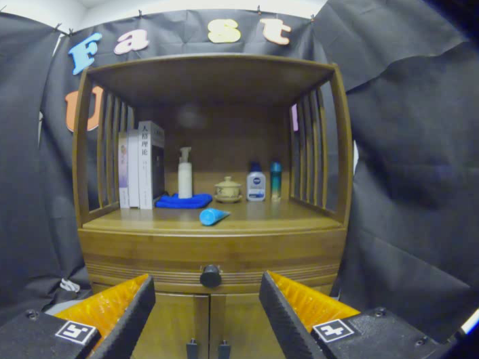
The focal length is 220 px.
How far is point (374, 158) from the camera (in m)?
0.762
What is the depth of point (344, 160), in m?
0.362
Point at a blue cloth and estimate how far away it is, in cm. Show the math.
Position in the image: (170, 202)
Edge pixels: (157, 201), (211, 201)
Span in pixels = 211 - 157 = 54 px
Physical span ≈ 15.3 cm
Distance from the camera = focal length * physical span / span in pixels = 220 * 15.3 / 54 = 62.3 cm
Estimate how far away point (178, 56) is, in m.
0.331
